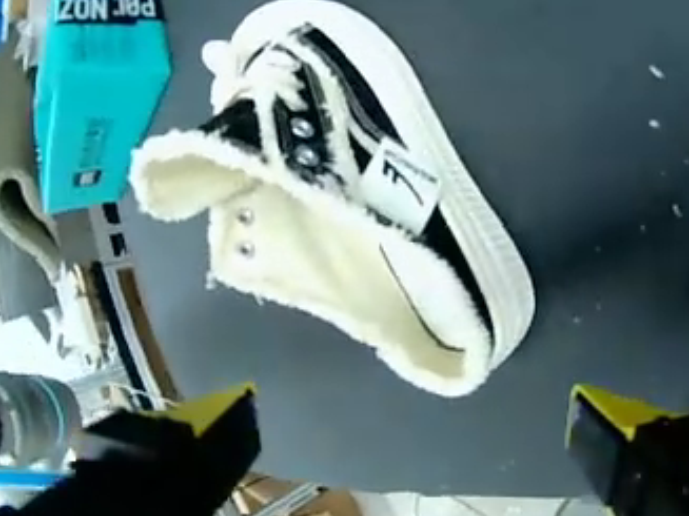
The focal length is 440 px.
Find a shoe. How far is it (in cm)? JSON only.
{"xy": [338, 194], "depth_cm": 17.2}
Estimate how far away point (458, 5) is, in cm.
21.6
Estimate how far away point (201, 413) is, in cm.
8.0
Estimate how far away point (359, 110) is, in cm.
21.3
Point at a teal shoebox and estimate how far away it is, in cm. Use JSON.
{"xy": [102, 76], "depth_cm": 38.0}
